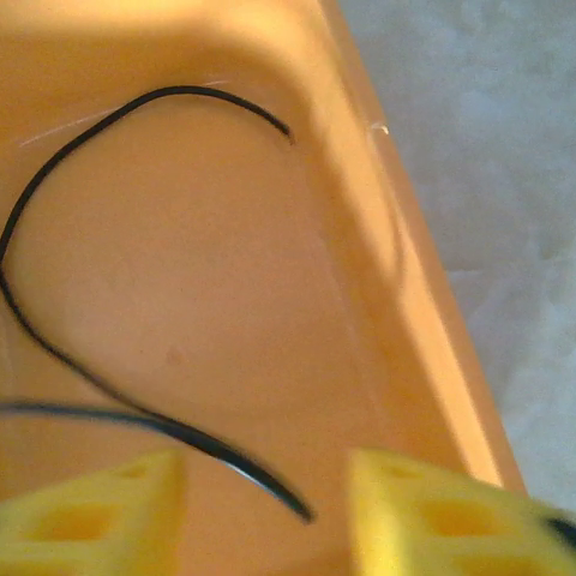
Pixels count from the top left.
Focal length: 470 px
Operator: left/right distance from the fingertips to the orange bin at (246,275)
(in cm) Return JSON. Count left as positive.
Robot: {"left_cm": 0.7}
